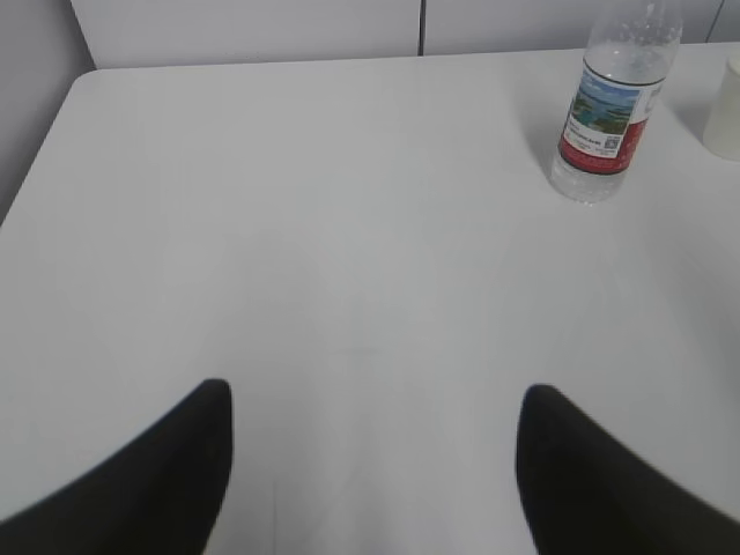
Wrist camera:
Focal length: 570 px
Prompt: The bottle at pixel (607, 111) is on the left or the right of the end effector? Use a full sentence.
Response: In this image, the bottle at pixel (607, 111) sits on the gripper's right.

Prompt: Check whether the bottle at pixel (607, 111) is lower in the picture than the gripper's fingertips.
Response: No.

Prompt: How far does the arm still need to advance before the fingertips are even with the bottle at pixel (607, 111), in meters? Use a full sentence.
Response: The approach depth from the fingertips to the bottle at pixel (607, 111) is about 0.346 meters.

